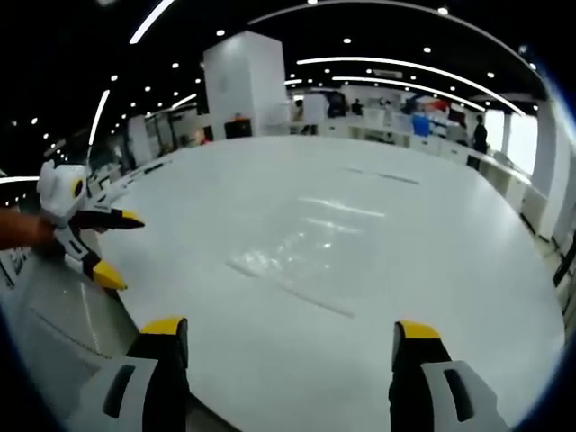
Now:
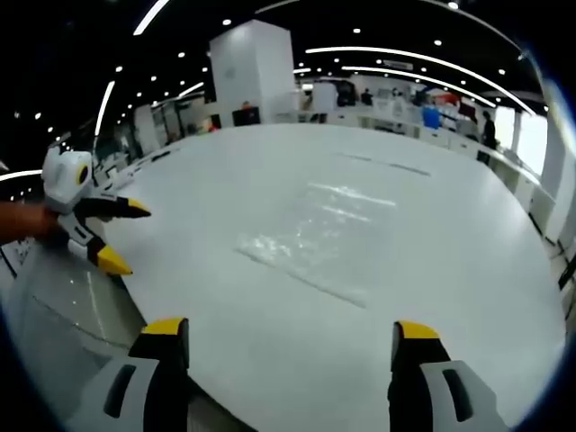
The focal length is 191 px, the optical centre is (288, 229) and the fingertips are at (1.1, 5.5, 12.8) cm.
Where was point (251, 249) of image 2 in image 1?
[242, 263]
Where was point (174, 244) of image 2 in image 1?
[167, 257]
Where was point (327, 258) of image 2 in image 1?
[317, 270]
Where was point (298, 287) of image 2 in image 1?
[289, 299]
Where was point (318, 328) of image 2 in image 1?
[309, 338]
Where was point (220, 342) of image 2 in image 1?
[215, 352]
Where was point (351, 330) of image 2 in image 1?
[341, 339]
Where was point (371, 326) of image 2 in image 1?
[361, 334]
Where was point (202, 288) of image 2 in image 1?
[196, 300]
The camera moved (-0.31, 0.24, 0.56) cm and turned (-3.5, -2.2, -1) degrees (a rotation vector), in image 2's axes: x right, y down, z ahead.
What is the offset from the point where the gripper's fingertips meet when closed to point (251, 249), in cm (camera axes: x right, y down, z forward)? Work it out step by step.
Match in image 1: (242, 263)
Lens distortion: small
Without the rotation = (242, 263) rotated by (3.5, 2.2, 1) degrees = (250, 250)
Shift in x = 250 − 251 = -1 px, too small to triangulate
Depth ≈ 23.7 cm
Right of the camera = (x − centre x) × depth ÷ focal length = (251 − 288) × 23.7 ÷ 191 = -4.6 cm
Down from the camera = (y − centre y) × depth ÷ focal length = (249 − 229) × 23.7 ÷ 191 = 2.5 cm
Offset = (right, down, depth) − fingertips = (-4.6, 2.5, 23.7) − (1.1, 5.5, 12.8) = (-5.7, -3.0, 10.9) cm
Between the fingers? no
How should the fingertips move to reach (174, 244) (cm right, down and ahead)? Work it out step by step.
Match in image 1: (167, 257)
Lens distortion: too large to triangulate
Depth ≈ 25.5 cm
Right of the camera ≈ -17.5 cm
Down from the camera ≈ 2.3 cm
Offset = (right, down, depth) − fingertips = (-17.5, 2.3, 25.5) − (1.1, 5.5, 12.8) = (-18.6, -3.2, 12.7) cm
Between the fingers? no
